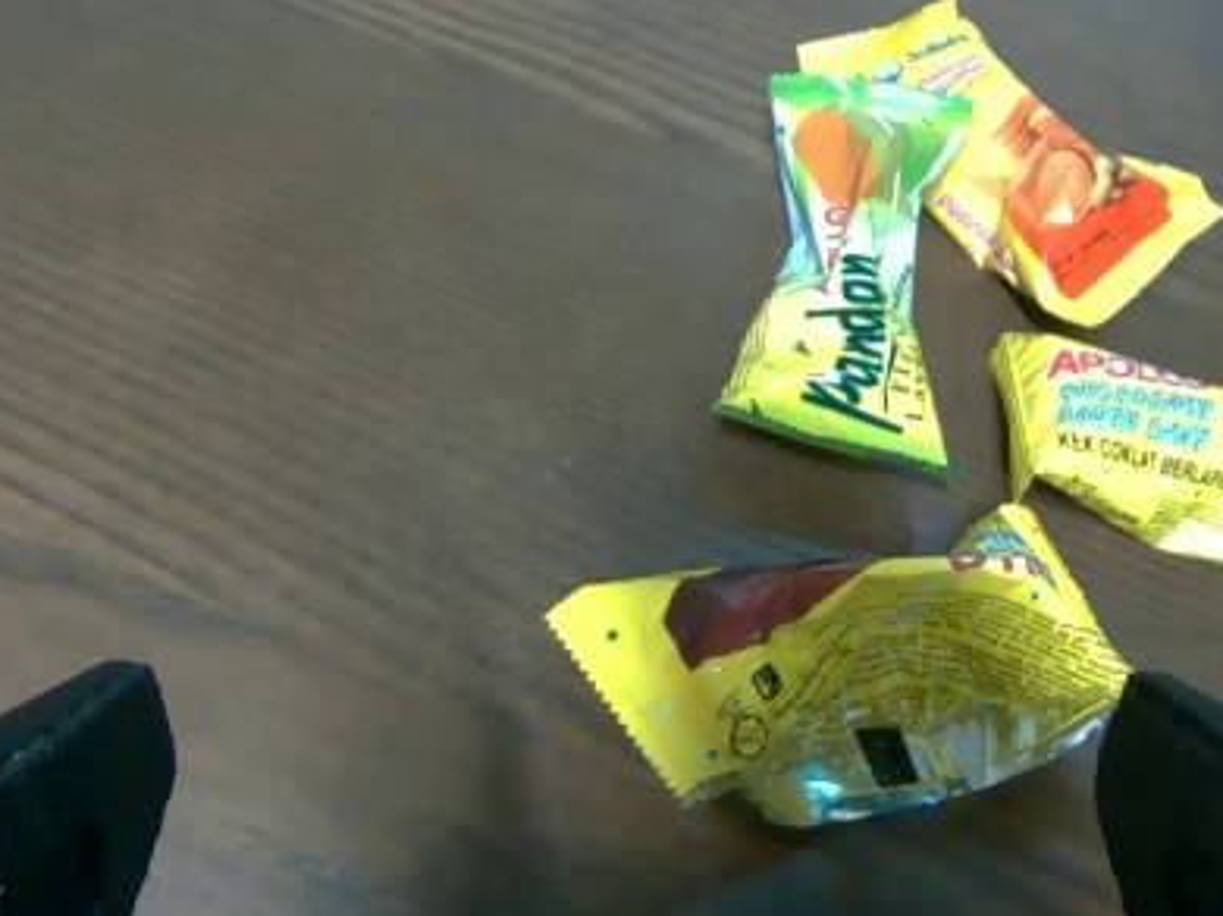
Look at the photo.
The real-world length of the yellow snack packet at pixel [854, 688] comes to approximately 9.2 centimetres.
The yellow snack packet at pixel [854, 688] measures 4.6 centimetres across.
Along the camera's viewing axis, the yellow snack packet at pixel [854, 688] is 18.2 centimetres out.
